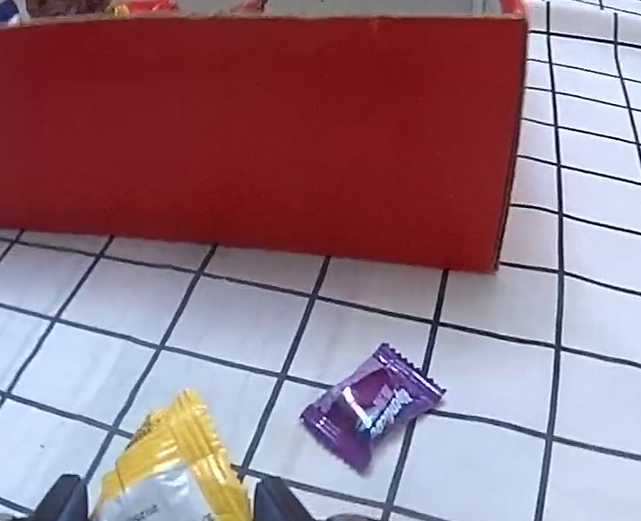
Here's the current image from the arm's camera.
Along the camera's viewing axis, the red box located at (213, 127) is 22.7 cm out.
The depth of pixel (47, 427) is 21.1 cm.
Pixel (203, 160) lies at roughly 24.0 cm from the camera.
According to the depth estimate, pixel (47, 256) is 27.5 cm from the camera.
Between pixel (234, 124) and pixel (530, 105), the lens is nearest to pixel (234, 124).
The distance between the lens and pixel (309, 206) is 24.9 cm.
